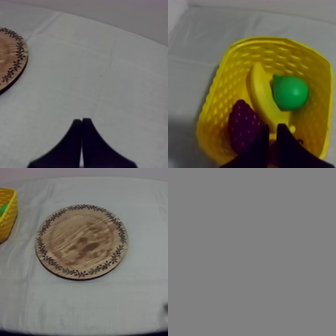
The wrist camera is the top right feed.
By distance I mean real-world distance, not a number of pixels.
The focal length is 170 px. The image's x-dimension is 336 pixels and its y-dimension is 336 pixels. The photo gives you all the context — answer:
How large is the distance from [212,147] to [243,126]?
7.7cm

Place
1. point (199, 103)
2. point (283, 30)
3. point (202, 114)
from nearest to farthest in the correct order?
point (202, 114), point (199, 103), point (283, 30)

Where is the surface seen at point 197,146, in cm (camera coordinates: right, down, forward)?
(-11.8, 13.1, 34.0)

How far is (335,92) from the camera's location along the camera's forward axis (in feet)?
1.27

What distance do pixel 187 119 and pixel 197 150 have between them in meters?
0.07

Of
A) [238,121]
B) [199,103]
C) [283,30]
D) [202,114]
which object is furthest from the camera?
[283,30]

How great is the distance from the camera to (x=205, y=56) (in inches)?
17.58

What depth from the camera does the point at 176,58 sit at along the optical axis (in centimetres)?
45.3

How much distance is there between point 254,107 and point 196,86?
159 mm

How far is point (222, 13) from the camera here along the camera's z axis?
527mm

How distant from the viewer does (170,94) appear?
402 mm

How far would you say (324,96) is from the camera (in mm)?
291

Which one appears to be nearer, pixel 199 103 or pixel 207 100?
pixel 207 100

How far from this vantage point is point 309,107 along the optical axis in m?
0.33

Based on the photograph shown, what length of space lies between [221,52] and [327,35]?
1.021 ft

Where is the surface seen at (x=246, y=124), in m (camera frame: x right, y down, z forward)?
(-0.011, 0.072, 0.306)

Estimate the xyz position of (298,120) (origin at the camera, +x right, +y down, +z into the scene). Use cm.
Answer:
(9.5, 7.5, 34.1)

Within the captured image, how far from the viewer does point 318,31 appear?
476 millimetres

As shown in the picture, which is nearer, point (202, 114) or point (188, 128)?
point (202, 114)

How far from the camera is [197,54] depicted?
1.485 feet

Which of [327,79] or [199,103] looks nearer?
[327,79]

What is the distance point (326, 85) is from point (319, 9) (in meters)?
0.30

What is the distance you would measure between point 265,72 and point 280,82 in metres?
0.05
